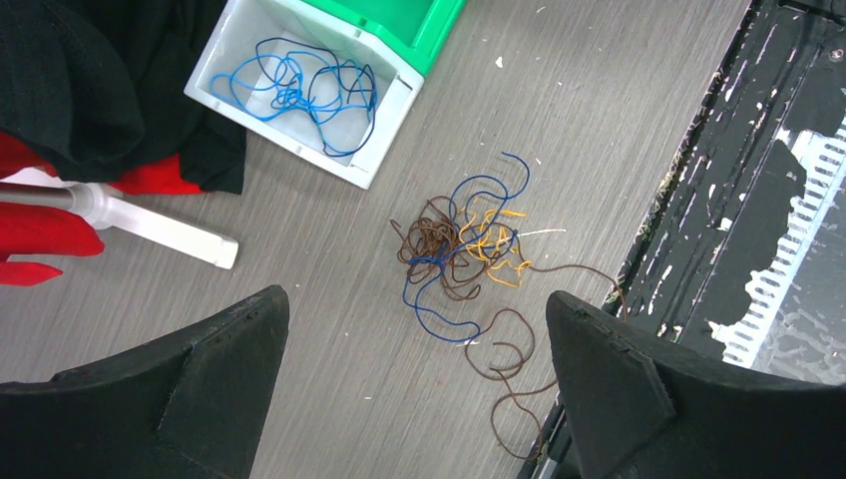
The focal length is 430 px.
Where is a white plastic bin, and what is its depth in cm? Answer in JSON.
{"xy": [253, 20], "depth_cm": 40.5}
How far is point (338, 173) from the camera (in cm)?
39.3
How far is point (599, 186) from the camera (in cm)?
41.6
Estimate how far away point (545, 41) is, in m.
0.423
